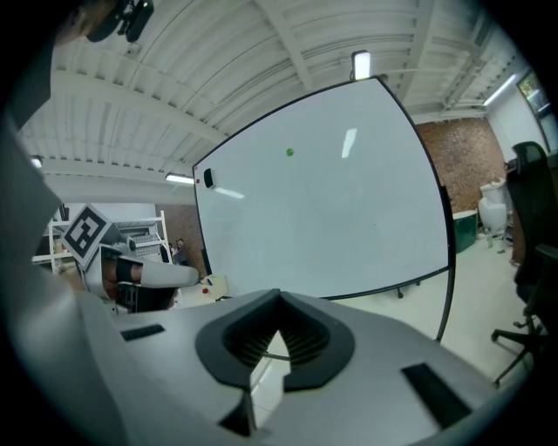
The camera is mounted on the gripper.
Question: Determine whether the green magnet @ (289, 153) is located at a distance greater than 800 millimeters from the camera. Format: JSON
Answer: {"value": false}

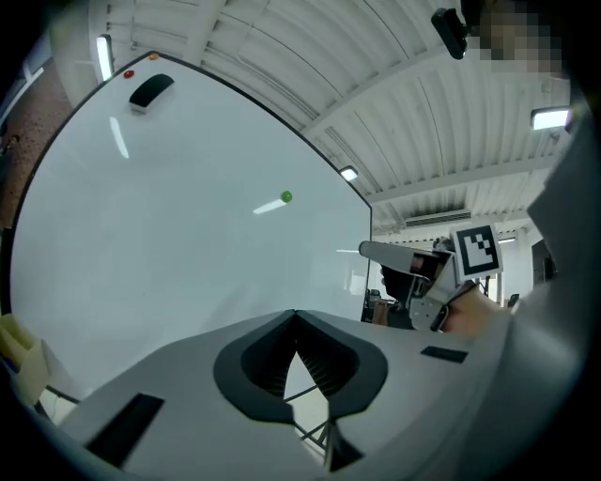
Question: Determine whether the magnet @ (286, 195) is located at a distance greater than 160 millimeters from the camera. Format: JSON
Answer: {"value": true}

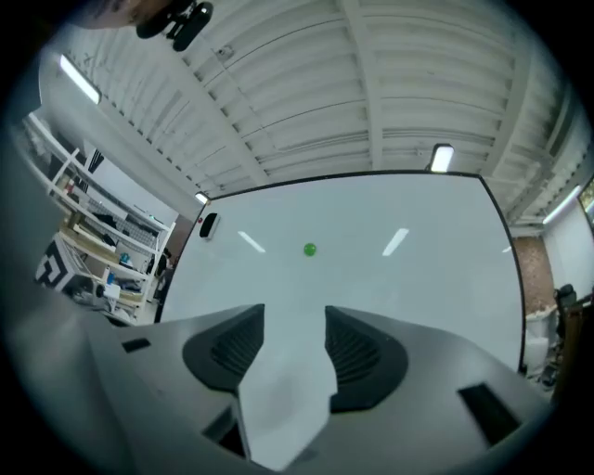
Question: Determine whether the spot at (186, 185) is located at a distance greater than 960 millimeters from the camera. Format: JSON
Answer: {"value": true}

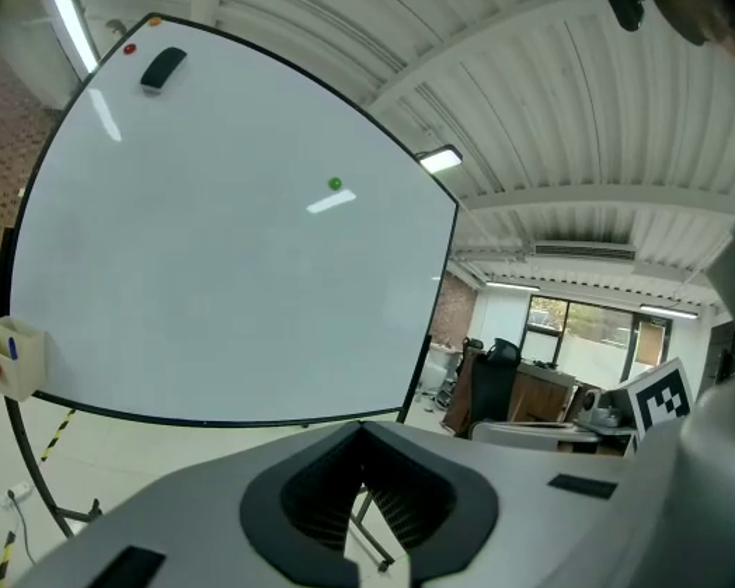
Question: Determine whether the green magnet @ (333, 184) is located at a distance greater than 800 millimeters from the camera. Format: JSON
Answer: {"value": false}

